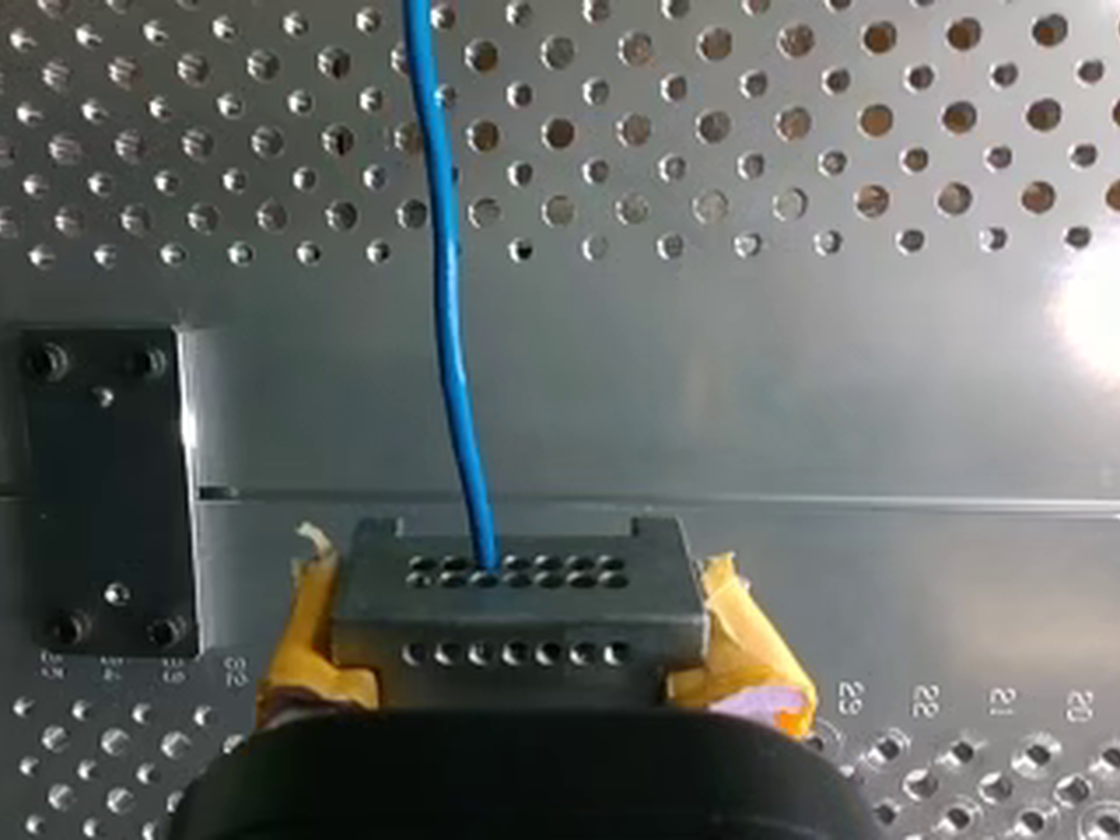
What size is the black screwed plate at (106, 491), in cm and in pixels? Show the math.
Actual size ≈ 9.6 cm
Opposite edges: (93, 330), (111, 652)
Size in the image = √((111 - 93)² + (652 - 330)²) = 323 px
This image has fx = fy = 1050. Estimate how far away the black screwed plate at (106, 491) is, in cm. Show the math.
Depth = focal length × actual size / size in the image = 1050 × 9.6 / 323 = 31.2 cm
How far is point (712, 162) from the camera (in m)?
0.274
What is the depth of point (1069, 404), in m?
0.272
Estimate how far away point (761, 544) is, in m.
0.290
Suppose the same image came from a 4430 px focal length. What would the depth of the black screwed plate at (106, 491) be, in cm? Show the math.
Depth = focal length × actual size / size in the image = 4430 × 9.6 / 323 = 131.7 cm
